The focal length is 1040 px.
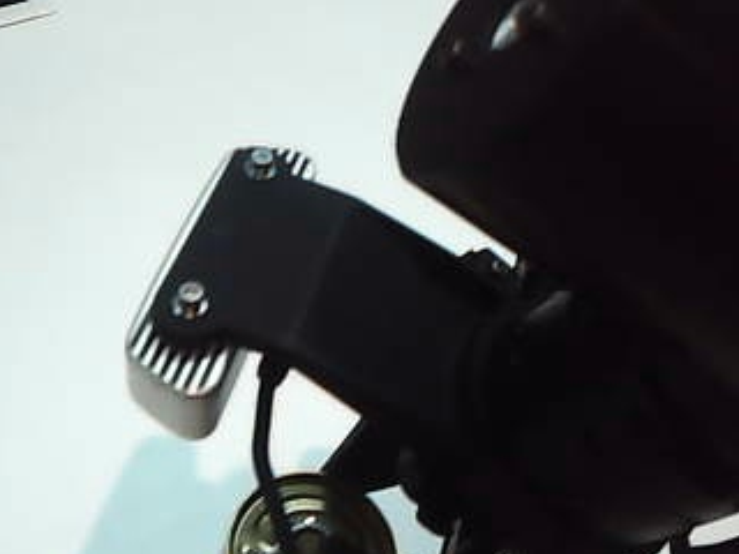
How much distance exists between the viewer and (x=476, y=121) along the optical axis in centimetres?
15.3

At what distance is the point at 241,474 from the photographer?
423 mm

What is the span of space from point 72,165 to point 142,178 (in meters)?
0.035

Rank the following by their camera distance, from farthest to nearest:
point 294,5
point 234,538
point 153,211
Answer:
point 294,5 → point 153,211 → point 234,538

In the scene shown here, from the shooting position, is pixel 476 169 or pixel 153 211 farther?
pixel 153 211

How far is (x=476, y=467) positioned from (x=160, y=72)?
394 millimetres

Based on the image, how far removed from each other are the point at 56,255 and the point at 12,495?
0.123 metres

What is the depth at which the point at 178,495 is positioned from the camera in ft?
1.362

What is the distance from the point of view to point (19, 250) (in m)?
0.479

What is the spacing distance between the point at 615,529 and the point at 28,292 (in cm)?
32.4

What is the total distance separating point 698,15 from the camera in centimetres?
13.8

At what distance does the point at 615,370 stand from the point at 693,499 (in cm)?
2.8

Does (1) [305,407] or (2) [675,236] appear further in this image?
(1) [305,407]

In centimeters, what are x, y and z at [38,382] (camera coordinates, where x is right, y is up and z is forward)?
(-14.2, -4.5, 43.8)

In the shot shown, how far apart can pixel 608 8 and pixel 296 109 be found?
1.410ft

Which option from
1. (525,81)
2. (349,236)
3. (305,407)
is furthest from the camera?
(305,407)

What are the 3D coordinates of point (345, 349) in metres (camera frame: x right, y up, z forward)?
(-0.005, -0.015, 0.220)

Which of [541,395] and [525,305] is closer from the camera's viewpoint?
[541,395]

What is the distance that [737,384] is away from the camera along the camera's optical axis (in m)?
0.175

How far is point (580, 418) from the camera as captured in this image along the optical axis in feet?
0.698

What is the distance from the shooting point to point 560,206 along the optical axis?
0.499 ft

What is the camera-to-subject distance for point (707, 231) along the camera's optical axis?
0.149 m

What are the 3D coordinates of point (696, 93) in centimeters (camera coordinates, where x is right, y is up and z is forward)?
(4.2, 2.3, 14.0)
